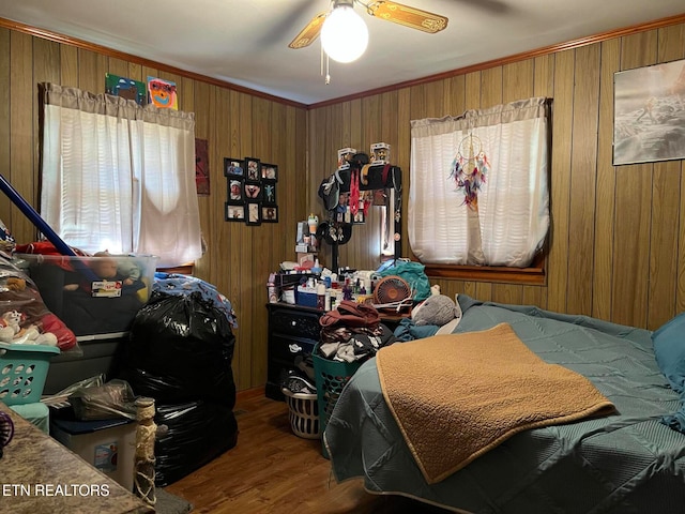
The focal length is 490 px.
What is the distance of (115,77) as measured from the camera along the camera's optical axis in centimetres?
298

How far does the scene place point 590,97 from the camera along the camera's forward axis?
2777 mm

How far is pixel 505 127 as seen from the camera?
3.04 meters

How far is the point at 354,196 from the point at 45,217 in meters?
2.06

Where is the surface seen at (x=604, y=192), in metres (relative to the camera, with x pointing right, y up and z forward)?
(1.48, 0.37, 2.76)

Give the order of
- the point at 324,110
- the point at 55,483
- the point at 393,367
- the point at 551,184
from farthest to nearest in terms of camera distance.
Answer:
the point at 324,110
the point at 551,184
the point at 393,367
the point at 55,483

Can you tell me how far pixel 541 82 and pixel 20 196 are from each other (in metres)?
2.97

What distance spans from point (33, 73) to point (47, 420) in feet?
6.35

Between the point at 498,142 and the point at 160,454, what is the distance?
2.63 meters

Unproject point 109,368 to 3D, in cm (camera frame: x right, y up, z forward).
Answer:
(-125, -60, 261)

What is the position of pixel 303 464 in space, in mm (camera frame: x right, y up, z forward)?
(-215, -1141, 2678)

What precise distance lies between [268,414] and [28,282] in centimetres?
184

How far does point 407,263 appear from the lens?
11.1ft

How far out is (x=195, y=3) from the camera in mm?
2354

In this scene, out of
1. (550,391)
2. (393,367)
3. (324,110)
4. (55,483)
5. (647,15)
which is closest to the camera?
(55,483)

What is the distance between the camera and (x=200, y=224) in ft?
11.4

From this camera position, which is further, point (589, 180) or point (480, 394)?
point (589, 180)

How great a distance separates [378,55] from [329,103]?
42.1 inches

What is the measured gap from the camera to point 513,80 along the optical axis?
306cm

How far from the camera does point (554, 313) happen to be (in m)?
2.85

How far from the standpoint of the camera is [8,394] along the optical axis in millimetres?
1776

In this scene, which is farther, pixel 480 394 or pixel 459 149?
pixel 459 149

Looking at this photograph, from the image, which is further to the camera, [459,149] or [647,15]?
[459,149]
